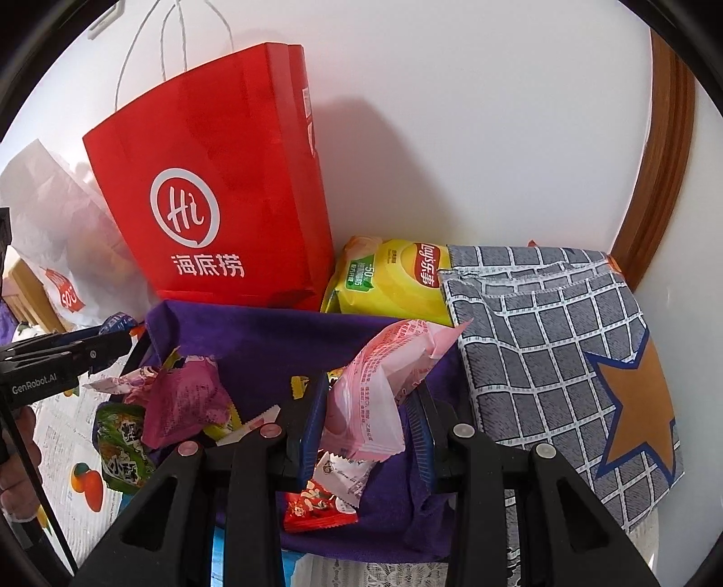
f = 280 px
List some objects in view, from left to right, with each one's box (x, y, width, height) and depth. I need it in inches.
- red paper bag: [84, 43, 250, 267]; 6.8 in
- purple cloth: [146, 301, 322, 262]; 10.7 in
- yellow chip bag: [203, 403, 40, 39]; 7.6 in
- red snack packet: [283, 480, 75, 53]; 6.2 in
- yellow chip bag: [291, 368, 52, 32]; 9.6 in
- white snack packet: [312, 452, 64, 56]; 6.8 in
- yellow chip bag: [321, 236, 131, 90]; 11.3 in
- gray plaid fabric bag: [439, 246, 243, 338]; 10.0 in

